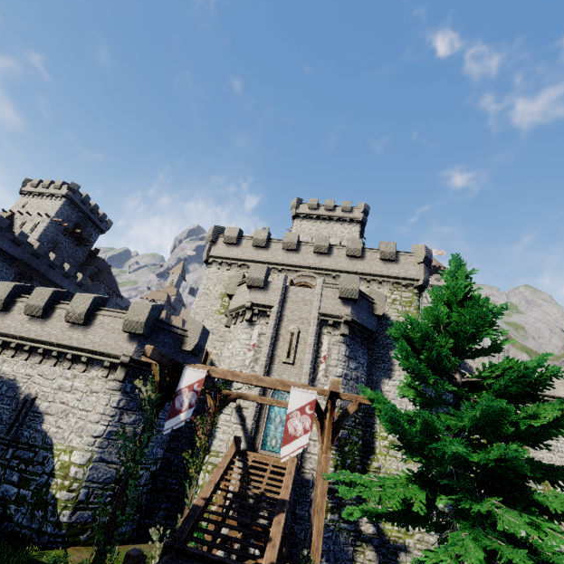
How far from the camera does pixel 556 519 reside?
527 centimetres

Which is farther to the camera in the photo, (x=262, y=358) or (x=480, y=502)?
(x=262, y=358)

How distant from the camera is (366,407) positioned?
821 inches

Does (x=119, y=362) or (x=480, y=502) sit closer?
(x=480, y=502)

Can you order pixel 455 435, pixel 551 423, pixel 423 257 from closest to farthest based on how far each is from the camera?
pixel 551 423, pixel 455 435, pixel 423 257

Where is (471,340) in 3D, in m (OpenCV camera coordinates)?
(4.94, 1.55, 7.56)

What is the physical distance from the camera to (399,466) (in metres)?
18.7

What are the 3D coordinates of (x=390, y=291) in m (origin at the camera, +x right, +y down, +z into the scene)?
(9.46, 0.82, 25.18)

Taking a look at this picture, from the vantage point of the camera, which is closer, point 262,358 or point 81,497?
point 81,497

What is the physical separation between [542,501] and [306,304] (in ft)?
54.2

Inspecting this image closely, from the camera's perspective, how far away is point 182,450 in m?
19.0

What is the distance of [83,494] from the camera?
13.8 metres

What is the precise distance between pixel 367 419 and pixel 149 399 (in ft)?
53.1

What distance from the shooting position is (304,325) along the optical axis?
20.8 meters

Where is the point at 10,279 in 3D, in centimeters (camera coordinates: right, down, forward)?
(-3675, -31, 3913)

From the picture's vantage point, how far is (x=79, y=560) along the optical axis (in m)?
12.1

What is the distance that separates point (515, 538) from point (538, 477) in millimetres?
2331

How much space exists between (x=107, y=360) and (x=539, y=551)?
713 inches

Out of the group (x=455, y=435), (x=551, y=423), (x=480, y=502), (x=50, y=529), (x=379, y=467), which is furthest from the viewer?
(x=379, y=467)

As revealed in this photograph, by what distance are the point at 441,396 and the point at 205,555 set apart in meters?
8.52

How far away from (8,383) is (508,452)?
23.0 meters

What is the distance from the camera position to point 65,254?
52.9 m

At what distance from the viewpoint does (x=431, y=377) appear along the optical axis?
6.96m
